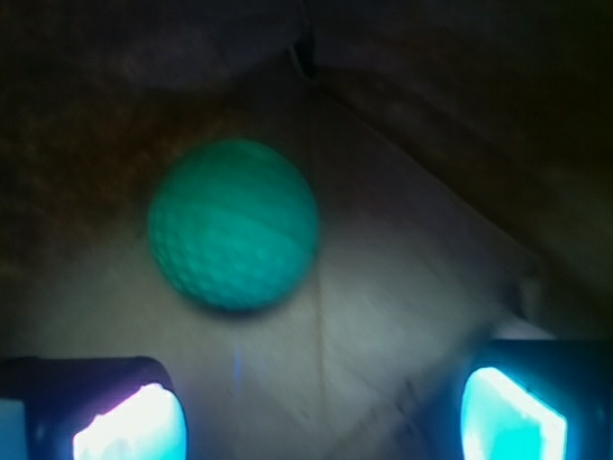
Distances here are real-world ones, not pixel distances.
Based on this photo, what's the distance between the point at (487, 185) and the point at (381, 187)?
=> 3.0 cm.
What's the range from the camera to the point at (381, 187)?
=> 11.2 cm.
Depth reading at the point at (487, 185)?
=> 10.6 cm.
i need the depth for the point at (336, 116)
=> 11.7 cm.
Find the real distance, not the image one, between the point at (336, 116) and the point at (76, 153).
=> 7.5 cm.
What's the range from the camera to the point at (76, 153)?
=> 9.6 cm.
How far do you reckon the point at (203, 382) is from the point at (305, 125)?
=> 8.1 cm.
